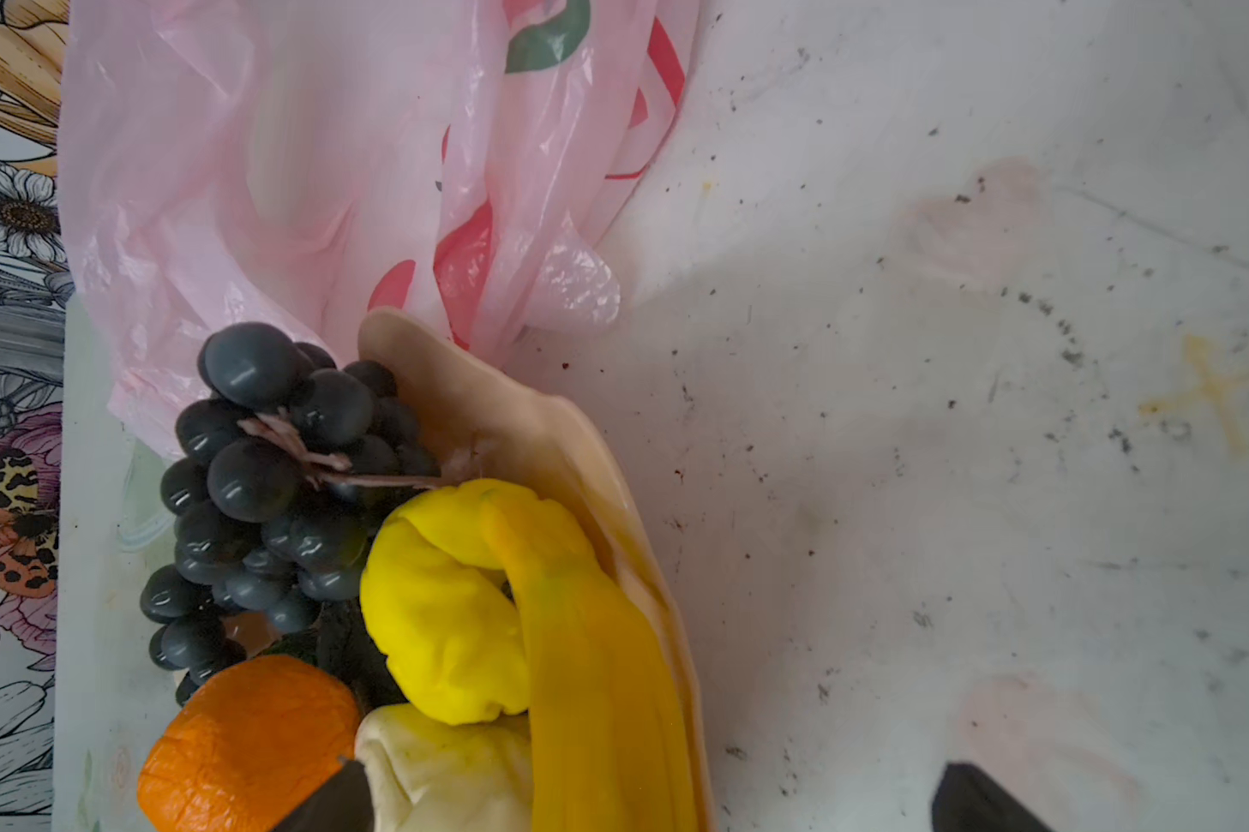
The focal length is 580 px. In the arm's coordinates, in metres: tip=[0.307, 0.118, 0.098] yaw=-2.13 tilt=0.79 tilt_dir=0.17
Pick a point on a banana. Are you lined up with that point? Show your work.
Banana: at (605, 727)
Where the gripper would land if lowered vertically: (820, 677)
Offset right in the picture ~ -0.013 m
Offset up in the picture ~ 0.007 m, after correcting for the viewing angle (in raw pixels, the point is below the landing spot)
Picture right, in the arm's axes = (cos(yaw), sin(yaw)) = (cos(-2.13), sin(-2.13)) = (-0.531, -0.848)
Picture up, in the arm's axes = (-sin(yaw), cos(yaw)) = (0.848, -0.531)
Move = offset right * picture right + offset up * picture up = -0.013 * (-0.531, -0.848) + 0.007 * (0.848, -0.531) = (0.013, 0.007) m
New position = tip + move = (0.307, 0.118) + (0.013, 0.007) = (0.320, 0.125) m
Length of the move = sqrt(0.013**2 + 0.007**2) = 0.015 m
Lined up (within 0.02 m)? 0.015 < 0.02, so yes
